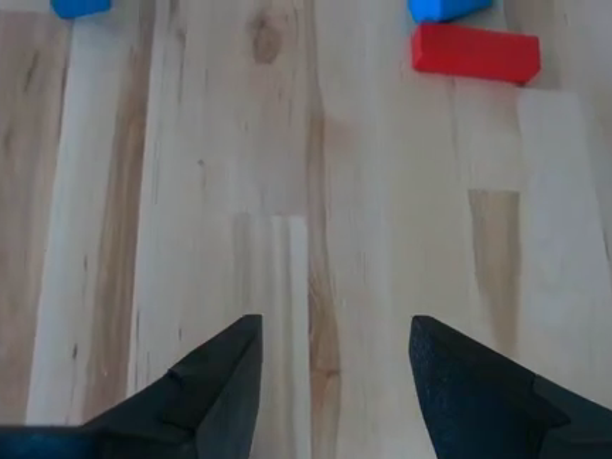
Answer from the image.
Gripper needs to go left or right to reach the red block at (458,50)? right
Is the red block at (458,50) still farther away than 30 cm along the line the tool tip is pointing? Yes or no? no
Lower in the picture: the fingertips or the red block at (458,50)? the fingertips
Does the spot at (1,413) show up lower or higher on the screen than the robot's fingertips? lower
